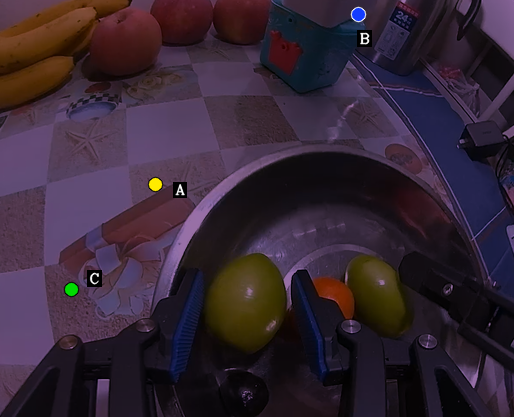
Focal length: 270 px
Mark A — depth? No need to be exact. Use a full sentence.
In camera coordinates, mark A has a depth of 7 inches.
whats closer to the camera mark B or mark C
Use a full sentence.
From the camera's viewpoint, the closer of mark B and mark C is mark C.
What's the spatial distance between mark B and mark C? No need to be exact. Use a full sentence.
Taking depth into account, mark B and mark C are 12 inches apart.
